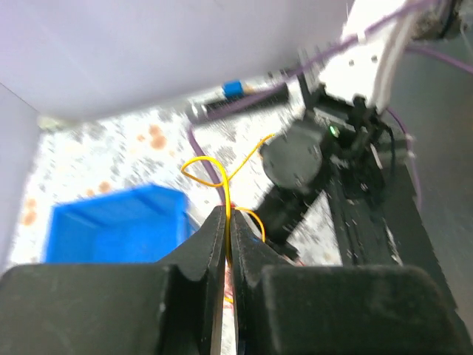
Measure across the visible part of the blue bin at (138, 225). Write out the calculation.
Real size: about 25.2 cm
Edges: (51, 224), (192, 223)
Apparent size = sqrt((192 - 51)^2 + (224 - 223)^2) = 141 px
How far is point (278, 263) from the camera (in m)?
0.080
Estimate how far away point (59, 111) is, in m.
0.812
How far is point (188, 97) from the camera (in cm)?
72.5
